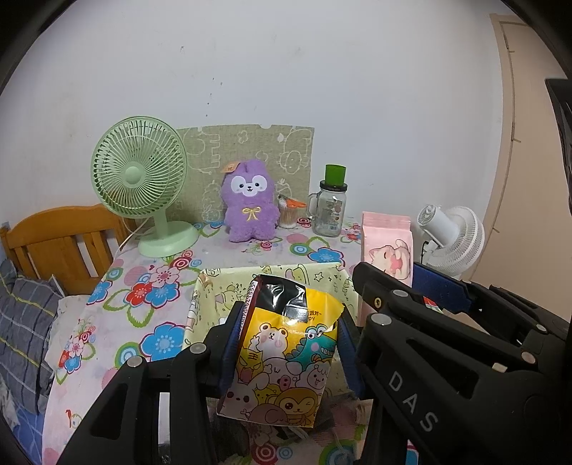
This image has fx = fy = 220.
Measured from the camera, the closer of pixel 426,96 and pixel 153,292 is pixel 153,292.
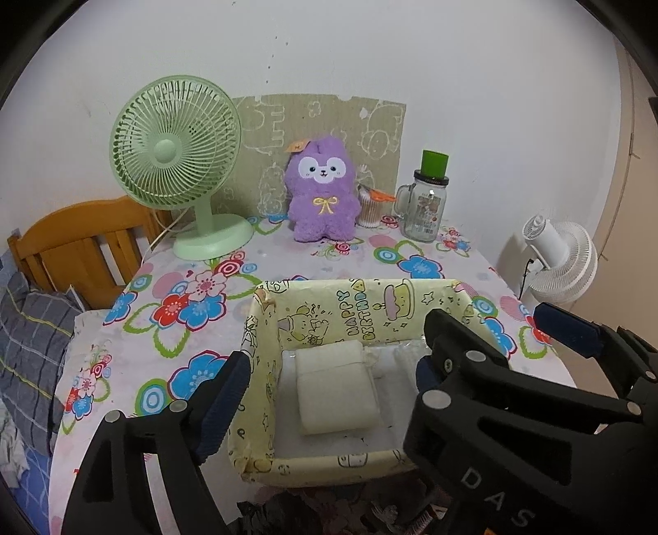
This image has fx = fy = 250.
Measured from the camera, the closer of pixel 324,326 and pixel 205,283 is pixel 324,326.
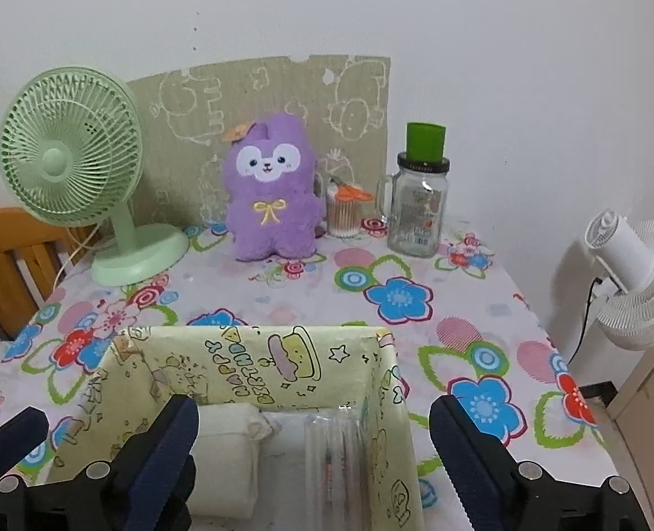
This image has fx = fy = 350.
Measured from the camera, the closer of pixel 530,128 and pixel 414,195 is pixel 414,195.
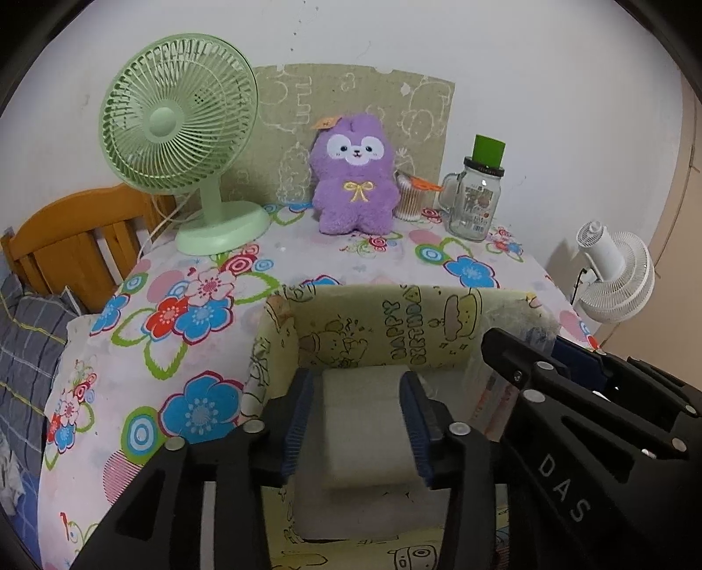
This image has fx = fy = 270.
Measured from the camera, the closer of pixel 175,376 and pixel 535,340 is pixel 535,340.
